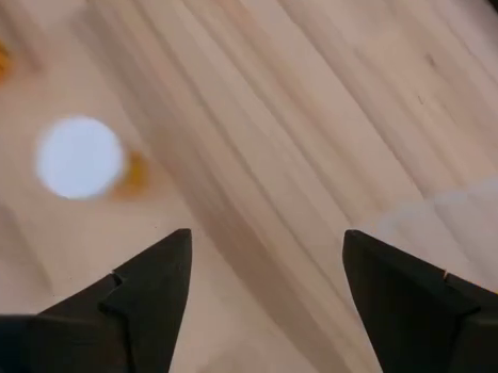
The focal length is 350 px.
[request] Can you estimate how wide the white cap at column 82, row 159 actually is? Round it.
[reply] 0.05 m.
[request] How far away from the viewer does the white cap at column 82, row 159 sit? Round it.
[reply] 0.19 m.
